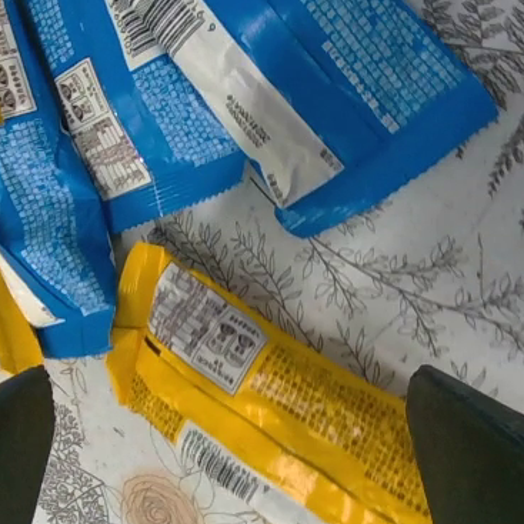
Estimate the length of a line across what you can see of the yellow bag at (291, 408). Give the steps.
True size ≈ 5.1 cm
Edge pixels: (228, 489), (329, 361)
Size in pixels = √((329 − 228)² + (489 − 361)²) = 163 px
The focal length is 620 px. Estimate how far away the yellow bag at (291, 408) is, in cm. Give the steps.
Depth = focal length × true size ÷ size in pixels = 620 × 5.1 ÷ 163 = 19.4 cm
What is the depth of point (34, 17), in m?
0.195
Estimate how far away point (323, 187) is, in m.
0.172
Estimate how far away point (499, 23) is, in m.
0.150
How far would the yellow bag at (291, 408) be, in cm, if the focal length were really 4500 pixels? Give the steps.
Depth = focal length × true size ÷ size in pixels = 4500 × 5.1 ÷ 163 = 140.8 cm
